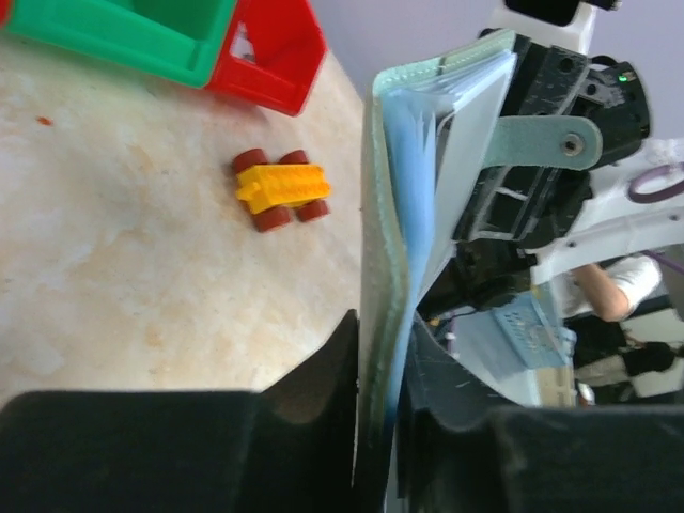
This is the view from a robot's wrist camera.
The spot at pixel (294,43) appears at a camera distance of 42 centimetres.
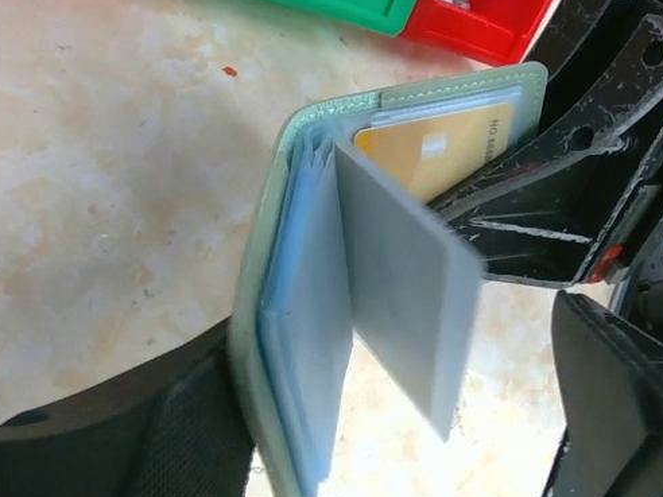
The spot at pixel (175,59) appears at a camera distance of 28 centimetres.
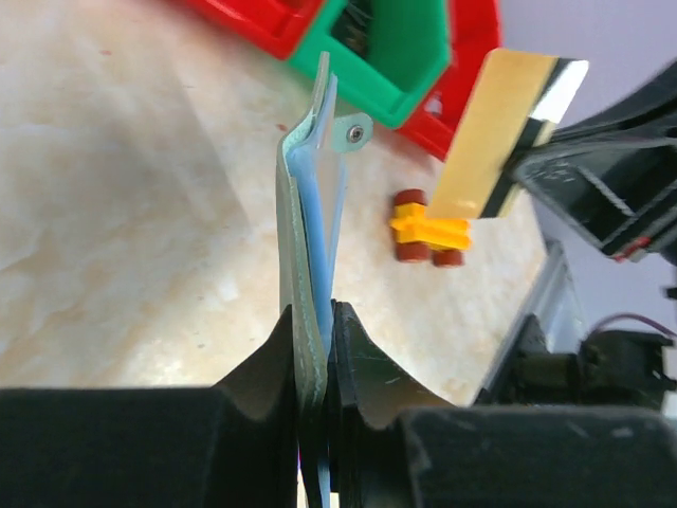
The spot at pixel (360,374) appears at a camera distance of 9 centimetres.
